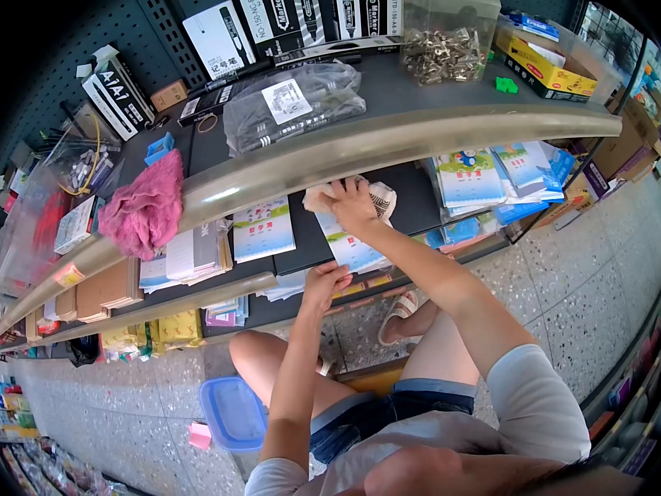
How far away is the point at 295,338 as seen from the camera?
1.382 ft

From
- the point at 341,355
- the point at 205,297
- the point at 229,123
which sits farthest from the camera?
the point at 341,355

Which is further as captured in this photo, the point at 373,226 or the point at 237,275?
the point at 237,275

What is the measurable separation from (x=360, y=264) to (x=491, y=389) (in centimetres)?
35.9

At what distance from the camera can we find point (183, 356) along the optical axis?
104.1 cm

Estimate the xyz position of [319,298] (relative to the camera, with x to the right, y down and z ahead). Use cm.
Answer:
(-1.9, 9.2, 45.8)

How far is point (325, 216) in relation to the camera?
22.20 inches

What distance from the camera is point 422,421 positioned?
0.983ft

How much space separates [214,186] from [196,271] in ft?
1.112

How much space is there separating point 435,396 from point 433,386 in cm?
2.7

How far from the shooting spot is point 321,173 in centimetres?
24.3

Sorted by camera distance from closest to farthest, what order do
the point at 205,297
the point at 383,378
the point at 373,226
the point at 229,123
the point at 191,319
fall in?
the point at 229,123, the point at 373,226, the point at 205,297, the point at 383,378, the point at 191,319

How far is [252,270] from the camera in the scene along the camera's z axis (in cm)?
53.7

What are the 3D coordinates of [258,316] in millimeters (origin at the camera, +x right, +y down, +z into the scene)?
(-281, 267, 938)

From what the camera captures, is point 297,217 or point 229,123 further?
point 297,217

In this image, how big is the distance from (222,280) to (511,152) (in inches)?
31.81

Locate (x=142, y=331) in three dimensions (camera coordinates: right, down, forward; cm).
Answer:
(-73.5, 32.4, 75.0)

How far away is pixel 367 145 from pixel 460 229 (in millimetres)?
846

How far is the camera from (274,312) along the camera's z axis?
953mm

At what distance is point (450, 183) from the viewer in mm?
517

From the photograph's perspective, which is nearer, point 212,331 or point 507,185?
point 507,185

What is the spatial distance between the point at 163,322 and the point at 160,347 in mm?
116

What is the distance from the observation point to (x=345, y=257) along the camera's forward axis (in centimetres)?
53.2
